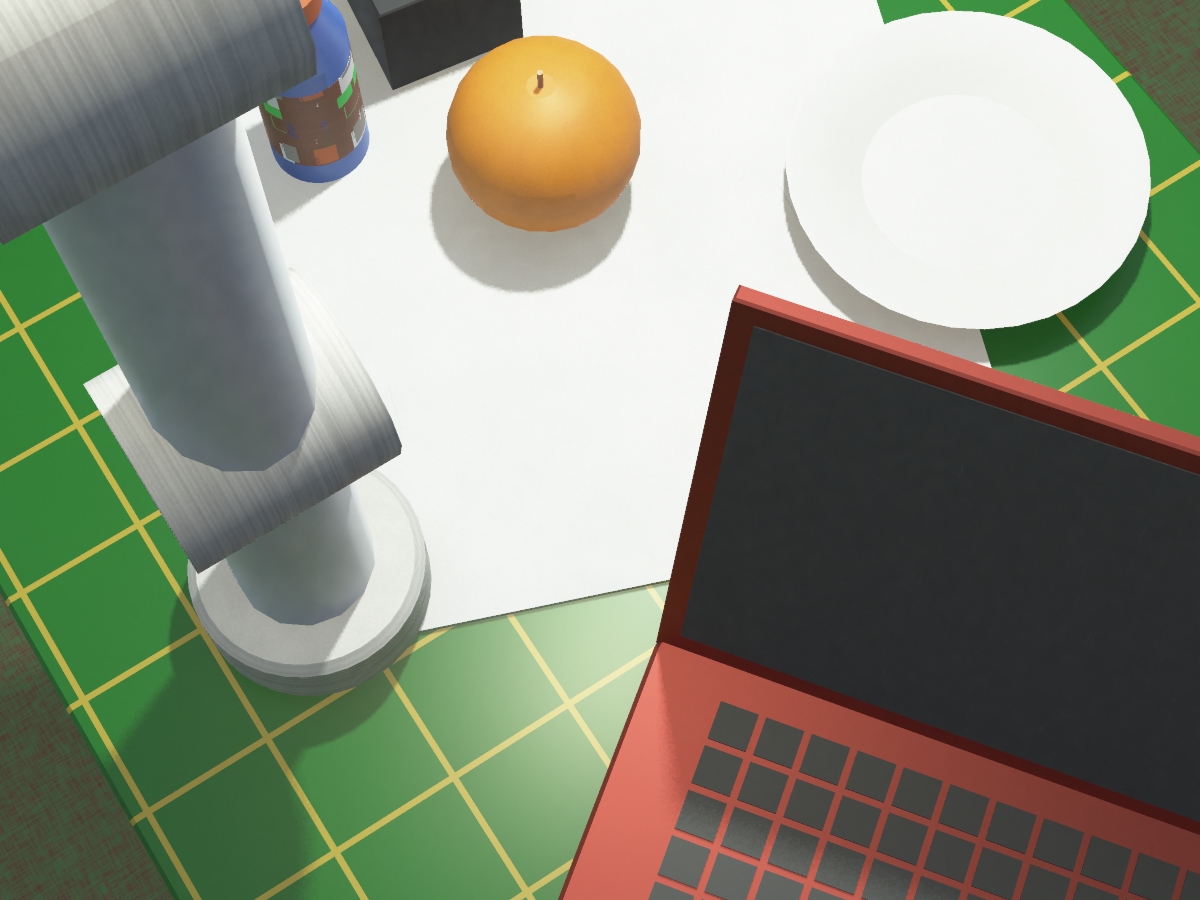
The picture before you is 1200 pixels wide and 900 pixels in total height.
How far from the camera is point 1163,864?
789 millimetres

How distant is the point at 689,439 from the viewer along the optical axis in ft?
2.849

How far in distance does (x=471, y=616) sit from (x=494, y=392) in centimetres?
10.0

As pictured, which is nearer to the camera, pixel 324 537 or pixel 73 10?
pixel 73 10

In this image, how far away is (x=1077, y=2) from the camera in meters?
2.068

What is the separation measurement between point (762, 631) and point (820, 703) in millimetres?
43

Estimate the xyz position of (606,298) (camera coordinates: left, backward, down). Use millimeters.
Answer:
(-3, -893, -66)

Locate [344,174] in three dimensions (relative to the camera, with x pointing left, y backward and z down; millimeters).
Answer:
(114, -916, -123)

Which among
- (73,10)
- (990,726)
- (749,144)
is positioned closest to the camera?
(73,10)

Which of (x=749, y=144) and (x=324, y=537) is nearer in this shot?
(x=324, y=537)

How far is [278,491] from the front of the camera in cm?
65.9

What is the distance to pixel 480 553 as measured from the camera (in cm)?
85.0

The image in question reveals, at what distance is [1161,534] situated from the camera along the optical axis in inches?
26.79

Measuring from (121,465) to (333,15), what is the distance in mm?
209

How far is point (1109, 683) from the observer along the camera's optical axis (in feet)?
2.447

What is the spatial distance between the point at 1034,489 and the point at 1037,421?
1.28 inches

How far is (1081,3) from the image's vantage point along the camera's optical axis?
2.067 meters

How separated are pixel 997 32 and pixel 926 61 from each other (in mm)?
34

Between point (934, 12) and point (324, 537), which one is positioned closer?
point (324, 537)

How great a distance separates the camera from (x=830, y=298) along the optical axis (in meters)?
0.893

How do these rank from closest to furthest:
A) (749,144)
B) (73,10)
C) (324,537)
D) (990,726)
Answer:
1. (73,10)
2. (324,537)
3. (990,726)
4. (749,144)

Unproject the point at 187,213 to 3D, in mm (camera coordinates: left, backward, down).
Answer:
(98, -489, -56)

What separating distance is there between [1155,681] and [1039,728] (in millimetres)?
59
